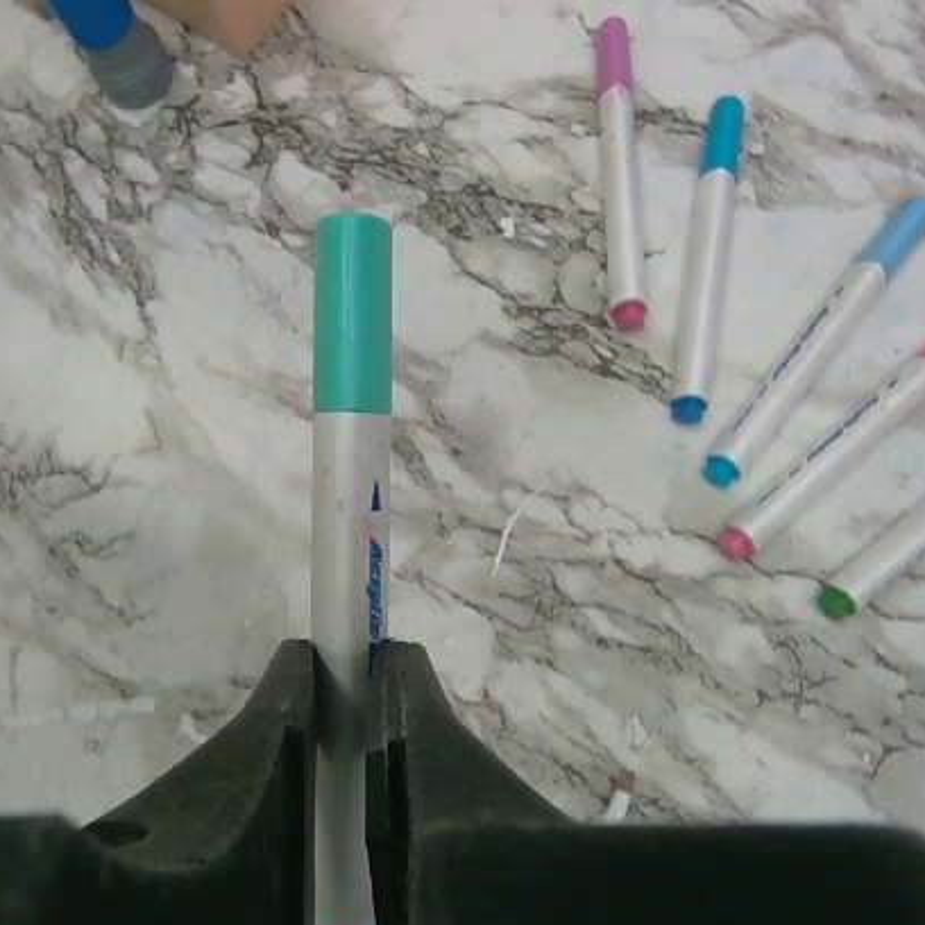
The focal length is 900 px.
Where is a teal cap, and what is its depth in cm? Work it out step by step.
Position in the image: (352, 239)
Endpoints: (352, 214), (352, 411)
Span in pixels = 411 - 214 = 197 px
Real span ≈ 3.0 cm
Depth = focal length * real span / span in pixels = 900 * 3.0 / 197 = 13.7 cm
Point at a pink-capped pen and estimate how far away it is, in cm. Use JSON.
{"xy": [921, 375], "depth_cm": 29.3}
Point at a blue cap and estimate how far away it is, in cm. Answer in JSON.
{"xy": [905, 227], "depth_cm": 30.3}
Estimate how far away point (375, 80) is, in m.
0.36
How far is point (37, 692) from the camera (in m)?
0.34
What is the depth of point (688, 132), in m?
0.33
